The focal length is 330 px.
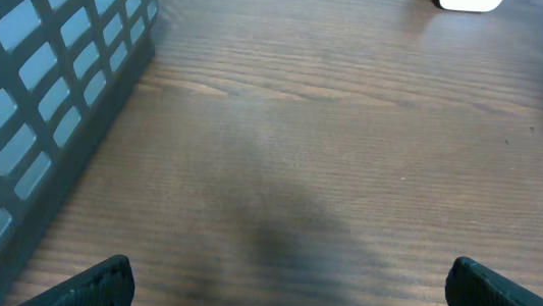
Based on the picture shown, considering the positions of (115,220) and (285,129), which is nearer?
(115,220)

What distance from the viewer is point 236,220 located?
0.226m

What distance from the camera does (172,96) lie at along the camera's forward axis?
29.7 centimetres

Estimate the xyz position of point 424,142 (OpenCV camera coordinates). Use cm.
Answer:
(13.2, -0.9, 27.9)

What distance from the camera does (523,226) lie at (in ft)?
0.761

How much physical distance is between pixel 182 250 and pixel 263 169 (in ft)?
0.267

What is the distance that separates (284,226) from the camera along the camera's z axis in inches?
8.86

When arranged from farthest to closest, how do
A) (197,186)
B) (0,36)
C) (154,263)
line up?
1. (197,186)
2. (154,263)
3. (0,36)

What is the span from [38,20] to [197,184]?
131 millimetres

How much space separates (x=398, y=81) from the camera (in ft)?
1.077

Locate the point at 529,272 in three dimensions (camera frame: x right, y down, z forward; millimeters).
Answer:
(173, 81, 211)

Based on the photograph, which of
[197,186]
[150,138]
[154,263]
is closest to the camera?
[154,263]

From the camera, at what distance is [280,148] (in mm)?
267

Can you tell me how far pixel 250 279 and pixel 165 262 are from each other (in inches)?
2.11

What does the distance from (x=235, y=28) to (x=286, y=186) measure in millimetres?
211

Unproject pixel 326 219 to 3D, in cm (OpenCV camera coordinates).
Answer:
(3.9, 4.7, 23.0)

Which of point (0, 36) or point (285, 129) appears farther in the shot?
point (285, 129)

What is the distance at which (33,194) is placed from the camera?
0.179 meters

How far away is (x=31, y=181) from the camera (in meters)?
0.176

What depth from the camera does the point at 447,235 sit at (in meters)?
0.226

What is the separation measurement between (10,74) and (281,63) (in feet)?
0.756

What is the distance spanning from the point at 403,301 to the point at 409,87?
0.209 meters

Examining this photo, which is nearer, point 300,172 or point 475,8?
point 300,172
